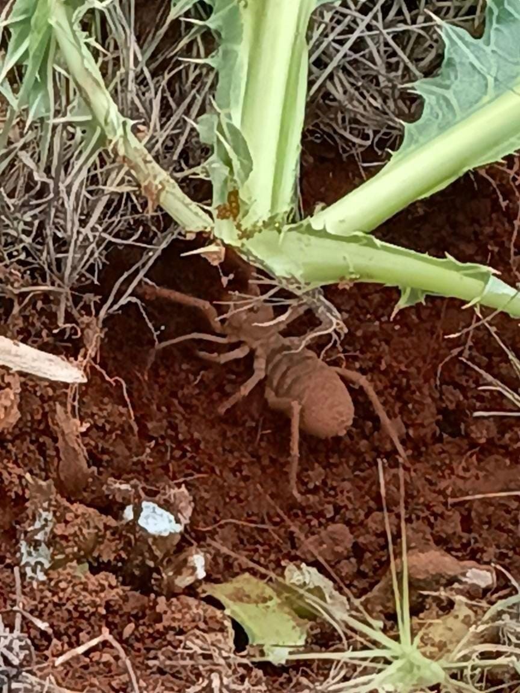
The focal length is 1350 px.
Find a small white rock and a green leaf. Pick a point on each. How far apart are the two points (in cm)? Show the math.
Small white rock: at (158, 520), depth ≈ 30.8 cm
Green leaf: at (261, 615), depth ≈ 30.3 cm
Difference across the image ≈ 3.1 cm
Depth difference = 30.8 - 30.3 = 0.5 cm
Straight-line distance = √(difference across the image² + depth difference²) = √(3.1² + 0.5²) = 3.1 cm
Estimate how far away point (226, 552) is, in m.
0.309
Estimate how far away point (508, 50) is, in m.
0.298
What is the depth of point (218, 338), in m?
0.318
